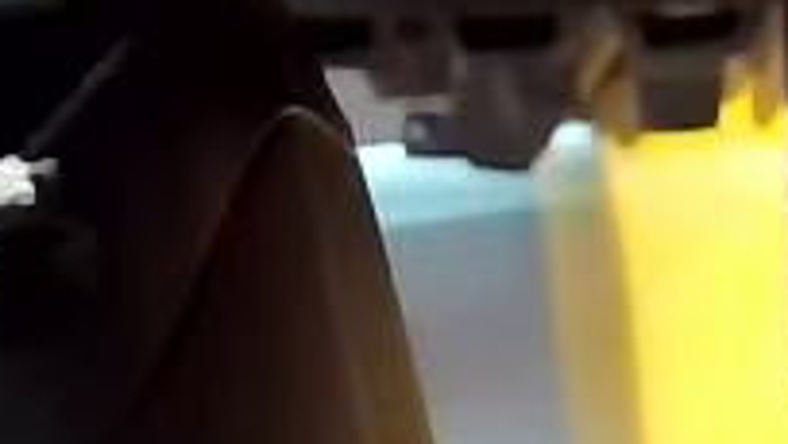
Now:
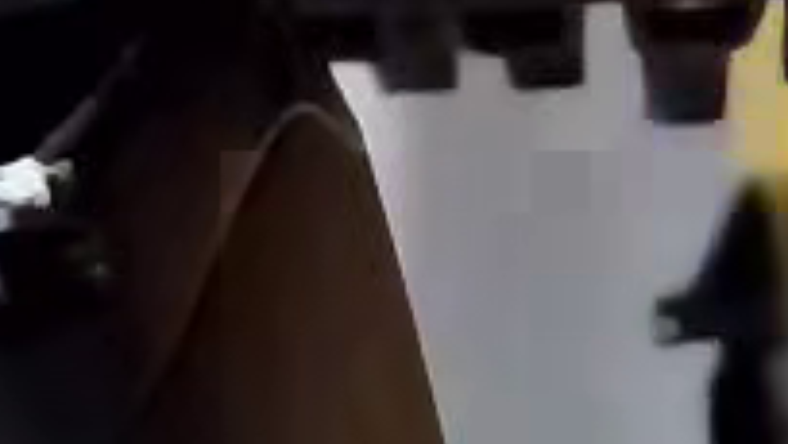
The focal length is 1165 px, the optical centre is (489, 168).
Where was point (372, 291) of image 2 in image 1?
on the gripper
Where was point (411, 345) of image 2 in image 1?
on the gripper
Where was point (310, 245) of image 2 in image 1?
on the gripper
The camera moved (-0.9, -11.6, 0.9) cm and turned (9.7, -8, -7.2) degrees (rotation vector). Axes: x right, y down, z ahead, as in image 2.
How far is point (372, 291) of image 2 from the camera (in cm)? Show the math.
Same point in image 1: it moves with the camera, so can't triangulate
Depth ≈ 8.5 cm
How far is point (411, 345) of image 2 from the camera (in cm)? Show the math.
Same point in image 1: it moves with the camera, so can't triangulate
Depth ≈ 9.4 cm
